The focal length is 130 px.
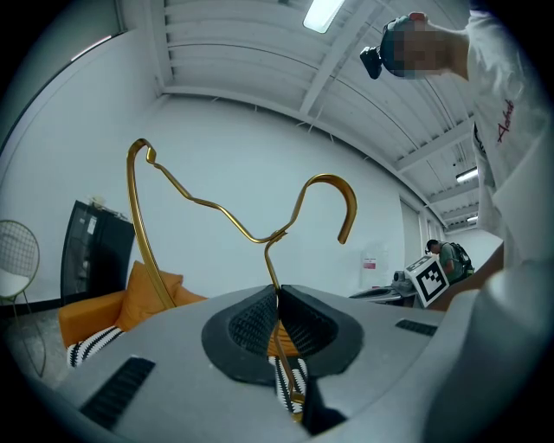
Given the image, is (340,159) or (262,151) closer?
(262,151)

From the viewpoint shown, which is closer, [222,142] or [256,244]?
[256,244]

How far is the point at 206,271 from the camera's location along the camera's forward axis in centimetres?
86.1

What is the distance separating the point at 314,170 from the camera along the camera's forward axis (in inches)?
53.82

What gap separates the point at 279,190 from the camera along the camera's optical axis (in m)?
1.188

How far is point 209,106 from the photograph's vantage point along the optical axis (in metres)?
1.210

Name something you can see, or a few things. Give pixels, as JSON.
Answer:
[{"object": "clothes hanger", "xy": [275, 236]}]

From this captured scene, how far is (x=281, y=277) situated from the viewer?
3.294 ft

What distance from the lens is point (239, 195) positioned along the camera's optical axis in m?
1.072

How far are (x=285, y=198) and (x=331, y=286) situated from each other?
3.094ft

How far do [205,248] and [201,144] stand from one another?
39.86 inches

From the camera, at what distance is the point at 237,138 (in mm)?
1201

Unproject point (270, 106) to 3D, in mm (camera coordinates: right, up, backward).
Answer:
(-88, 1352, -1263)

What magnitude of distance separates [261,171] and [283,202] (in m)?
0.357

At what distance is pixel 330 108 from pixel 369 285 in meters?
2.069

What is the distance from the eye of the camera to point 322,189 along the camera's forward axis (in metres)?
1.334

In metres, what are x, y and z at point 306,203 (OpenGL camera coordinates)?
(0.279, 0.160, -1.236)

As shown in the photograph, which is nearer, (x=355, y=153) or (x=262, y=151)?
(x=262, y=151)
